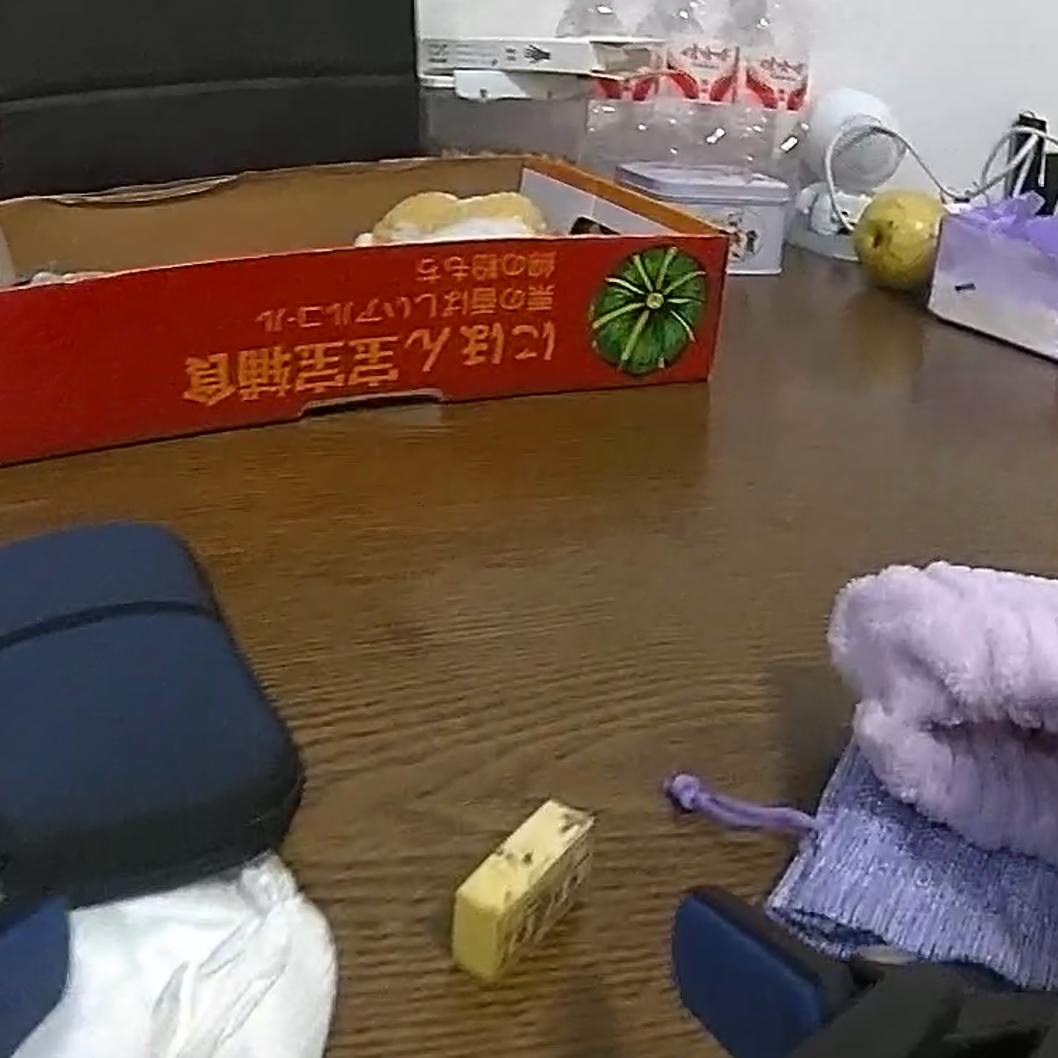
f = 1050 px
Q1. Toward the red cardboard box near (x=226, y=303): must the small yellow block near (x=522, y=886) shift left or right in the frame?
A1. left

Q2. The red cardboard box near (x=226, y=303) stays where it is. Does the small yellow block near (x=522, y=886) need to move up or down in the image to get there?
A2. up

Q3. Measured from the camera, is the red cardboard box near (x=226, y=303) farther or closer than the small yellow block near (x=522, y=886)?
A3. farther

